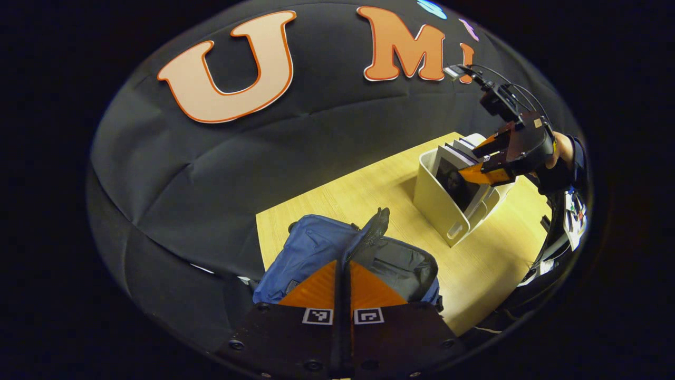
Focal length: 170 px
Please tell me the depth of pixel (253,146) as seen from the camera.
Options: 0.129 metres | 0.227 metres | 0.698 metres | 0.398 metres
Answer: 0.398 metres
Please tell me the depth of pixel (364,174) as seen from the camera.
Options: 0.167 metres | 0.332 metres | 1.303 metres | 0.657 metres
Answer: 0.657 metres
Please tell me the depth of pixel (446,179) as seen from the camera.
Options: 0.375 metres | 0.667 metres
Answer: 0.375 metres
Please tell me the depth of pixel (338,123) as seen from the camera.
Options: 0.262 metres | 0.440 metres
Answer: 0.440 metres
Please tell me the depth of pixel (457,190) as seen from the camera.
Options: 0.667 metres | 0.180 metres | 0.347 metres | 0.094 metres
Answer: 0.347 metres
